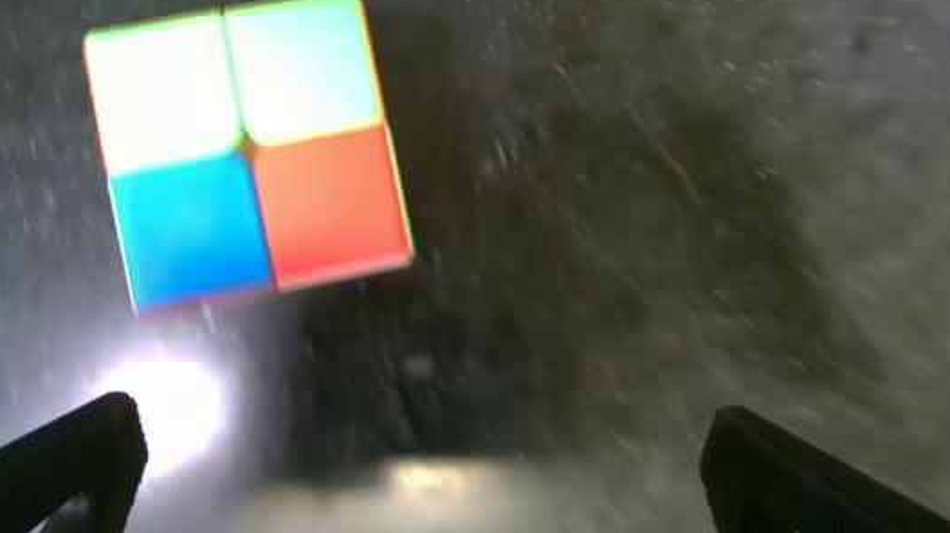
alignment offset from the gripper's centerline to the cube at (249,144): 3.1 cm left, 3.9 cm up
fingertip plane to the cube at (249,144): 2.3 cm
